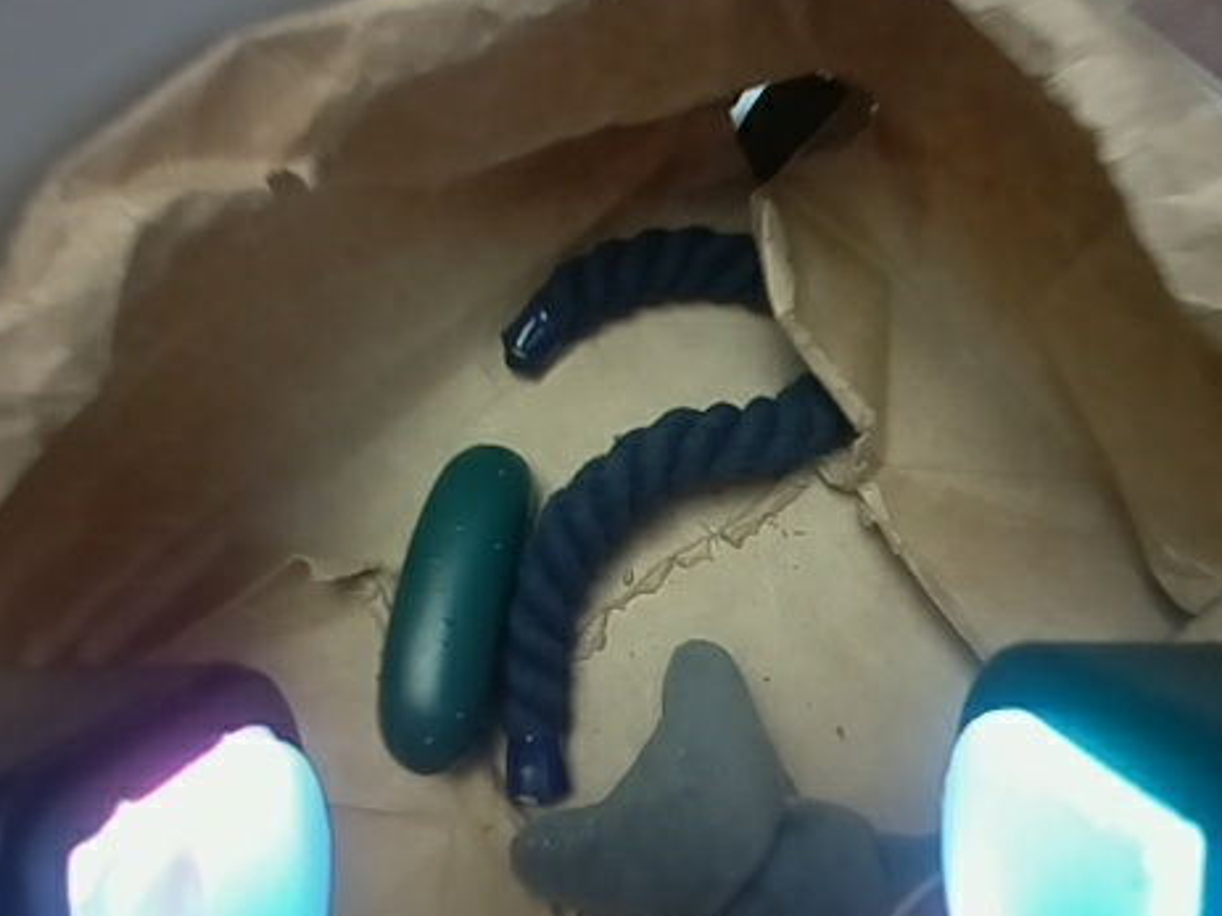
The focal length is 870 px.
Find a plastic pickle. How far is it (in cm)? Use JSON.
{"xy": [455, 608], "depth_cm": 18.1}
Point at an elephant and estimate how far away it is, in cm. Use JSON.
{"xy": [713, 827], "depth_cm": 15.6}
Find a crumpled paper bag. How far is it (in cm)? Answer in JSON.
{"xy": [1043, 326], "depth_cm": 18.8}
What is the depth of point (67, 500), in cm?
16.9
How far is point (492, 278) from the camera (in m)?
0.218
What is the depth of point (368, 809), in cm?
18.6
